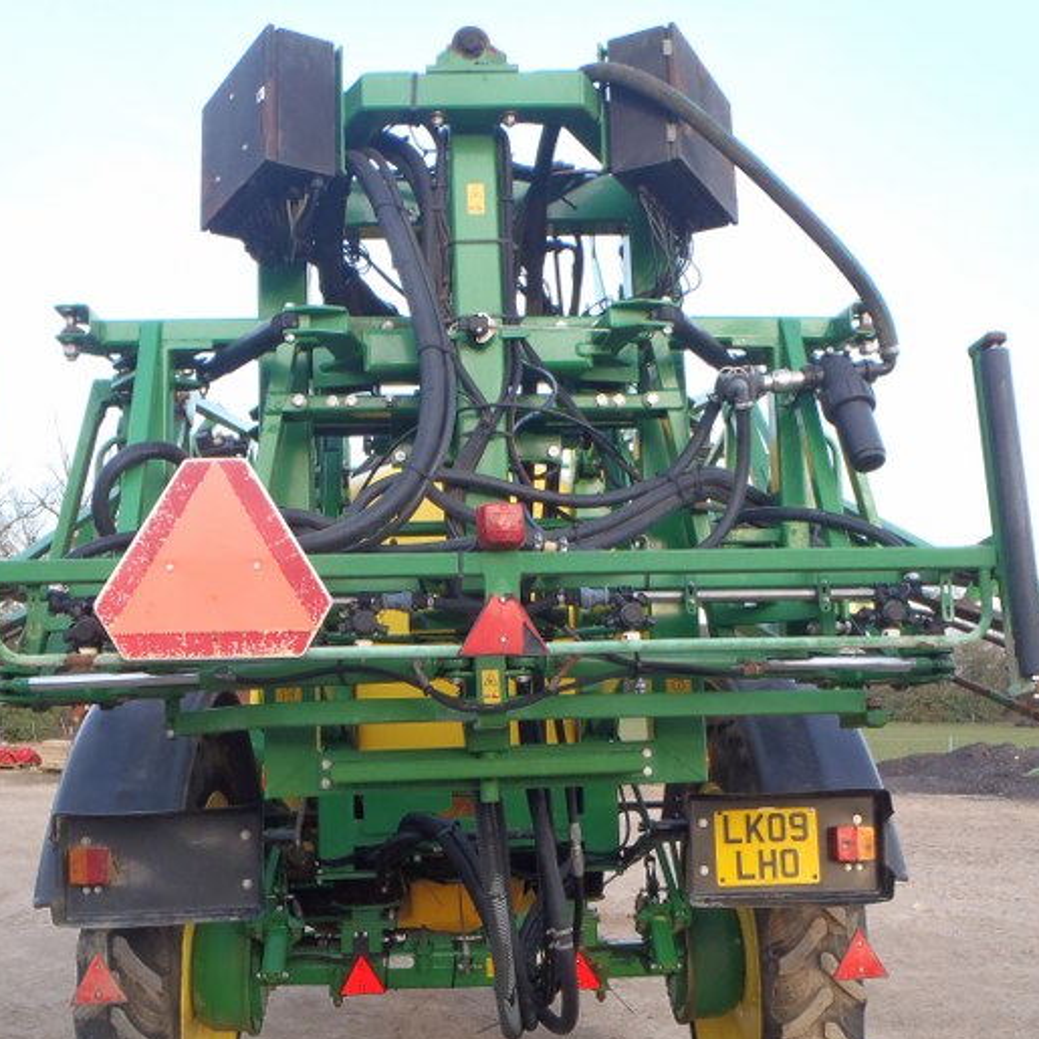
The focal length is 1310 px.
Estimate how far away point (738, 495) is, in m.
2.415
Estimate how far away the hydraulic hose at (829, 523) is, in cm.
258.0
